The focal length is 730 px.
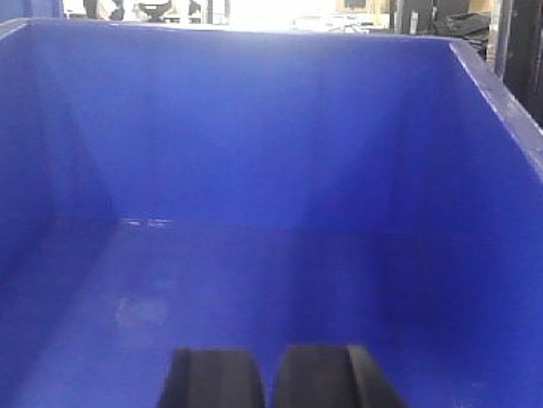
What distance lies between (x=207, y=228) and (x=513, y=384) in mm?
336

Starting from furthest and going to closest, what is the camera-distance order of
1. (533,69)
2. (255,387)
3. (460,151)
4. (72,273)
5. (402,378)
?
(533,69), (72,273), (460,151), (402,378), (255,387)

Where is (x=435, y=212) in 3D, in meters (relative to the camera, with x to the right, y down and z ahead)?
(0.121, 0.006, 0.547)

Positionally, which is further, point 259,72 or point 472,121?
point 259,72

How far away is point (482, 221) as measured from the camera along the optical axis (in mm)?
413

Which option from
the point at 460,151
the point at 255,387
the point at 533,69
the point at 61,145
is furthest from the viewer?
the point at 533,69

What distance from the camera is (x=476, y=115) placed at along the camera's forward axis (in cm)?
44.7

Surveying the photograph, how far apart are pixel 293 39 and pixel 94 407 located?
312 mm

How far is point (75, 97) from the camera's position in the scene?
0.592 meters

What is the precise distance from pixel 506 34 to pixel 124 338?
1.940ft

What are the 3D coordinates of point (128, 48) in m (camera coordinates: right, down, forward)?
(-0.112, -0.122, 0.577)

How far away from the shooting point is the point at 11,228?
1.762ft

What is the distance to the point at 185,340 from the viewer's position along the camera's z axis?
473 mm

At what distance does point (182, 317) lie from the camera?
1.629 feet

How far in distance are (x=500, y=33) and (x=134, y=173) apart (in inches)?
18.97

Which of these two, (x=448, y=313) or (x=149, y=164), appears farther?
(x=149, y=164)

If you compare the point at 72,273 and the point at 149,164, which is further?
the point at 149,164

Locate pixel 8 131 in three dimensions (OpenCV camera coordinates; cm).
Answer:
(-19.0, -5.2, 53.1)

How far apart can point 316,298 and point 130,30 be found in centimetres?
25.4

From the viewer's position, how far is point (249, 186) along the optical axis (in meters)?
0.614

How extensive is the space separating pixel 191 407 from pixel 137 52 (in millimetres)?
515

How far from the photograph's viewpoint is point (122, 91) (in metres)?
0.589

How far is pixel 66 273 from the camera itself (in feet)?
1.793
